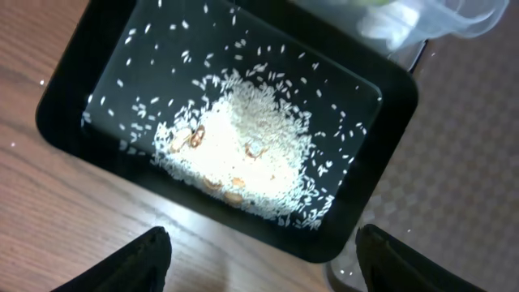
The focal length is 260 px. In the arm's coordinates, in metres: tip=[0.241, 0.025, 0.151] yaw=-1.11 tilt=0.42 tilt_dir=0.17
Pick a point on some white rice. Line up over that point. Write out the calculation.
White rice: at (236, 154)
Where the gripper would land: (239, 172)
Offset right in the image ≈ -0.003 m
Offset up in the image ≈ 0.017 m
Image right, in the arm's axes = (cos(yaw), sin(yaw)) = (cos(-1.11), sin(-1.11)) = (0.445, -0.896)
Image up, in the arm's axes = (-sin(yaw), cos(yaw)) = (0.896, 0.445)
Move = offset right × image right + offset up × image up = -0.003 × (0.445, -0.896) + 0.017 × (0.896, 0.445) = (0.014, 0.010) m
Target = tip + move = (0.241, 0.025) + (0.014, 0.010) = (0.255, 0.035) m
Length of the move = √(0.014² + 0.010²) = 0.017 m
Lined up before the move (within 0.02 m)? 0.017 < 0.02, so yes
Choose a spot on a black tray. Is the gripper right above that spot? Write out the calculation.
Black tray: at (82, 122)
Where the gripper would land: (239, 172)
Offset right in the image ≈ -0.140 m
Offset up in the image ≈ 0.046 m
Image right, in the arm's axes = (cos(yaw), sin(yaw)) = (cos(-1.11), sin(-1.11)) = (0.445, -0.896)
Image up, in the arm's axes = (-sin(yaw), cos(yaw)) = (0.896, 0.445)
Move = offset right × image right + offset up × image up = -0.140 × (0.445, -0.896) + 0.046 × (0.896, 0.445) = (-0.021, 0.146) m
Target = tip + move = (0.241, 0.025) + (-0.021, 0.146) = (0.220, 0.171) m
Length of the move = √((-0.021)² + 0.146²) = 0.148 m
Lined up (within 0.02 m)? 0.148 ≥ 0.02, so no
